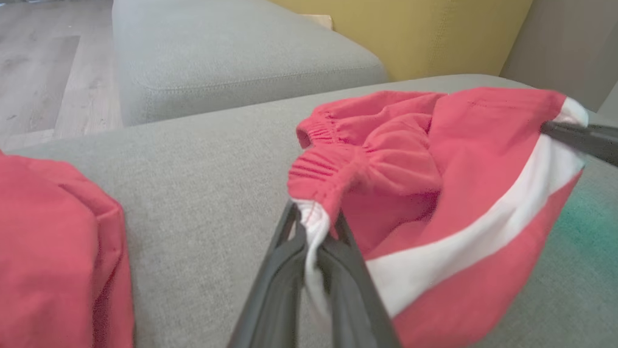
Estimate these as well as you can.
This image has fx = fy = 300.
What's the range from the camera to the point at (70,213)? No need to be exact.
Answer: Approx. 155 mm
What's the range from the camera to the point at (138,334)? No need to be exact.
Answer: Approx. 143 mm
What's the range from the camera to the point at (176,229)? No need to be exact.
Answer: Approx. 194 mm
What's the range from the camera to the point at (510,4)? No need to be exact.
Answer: Approx. 642 mm
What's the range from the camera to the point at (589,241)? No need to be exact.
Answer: Approx. 218 mm
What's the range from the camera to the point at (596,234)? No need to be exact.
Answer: Approx. 225 mm
